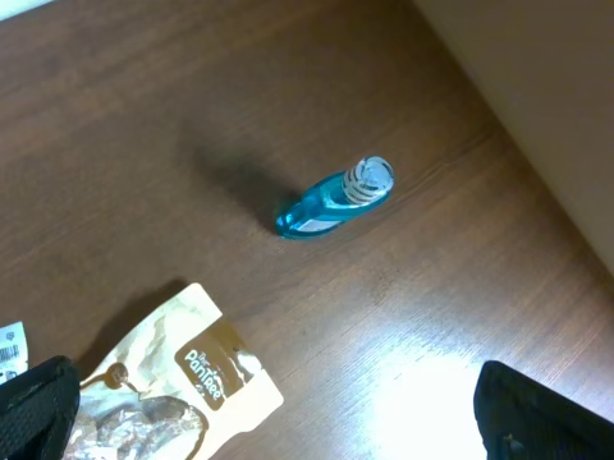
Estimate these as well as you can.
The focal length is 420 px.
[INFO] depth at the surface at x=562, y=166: 0.575 metres.
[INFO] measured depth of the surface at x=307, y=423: 0.438 metres.
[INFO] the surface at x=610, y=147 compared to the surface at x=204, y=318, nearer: The surface at x=204, y=318.
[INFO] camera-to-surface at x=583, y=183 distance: 0.566 metres.
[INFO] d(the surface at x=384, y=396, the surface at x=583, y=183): 0.382 metres.
